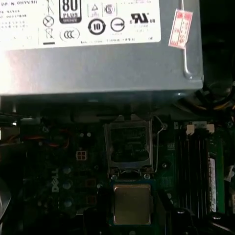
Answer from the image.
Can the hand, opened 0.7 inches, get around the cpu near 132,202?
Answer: No
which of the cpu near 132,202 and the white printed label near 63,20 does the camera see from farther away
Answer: cpu
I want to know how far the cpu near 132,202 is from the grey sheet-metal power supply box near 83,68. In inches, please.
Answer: 4.5
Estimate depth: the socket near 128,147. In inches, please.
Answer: 8.5
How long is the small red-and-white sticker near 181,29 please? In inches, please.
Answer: 0.6
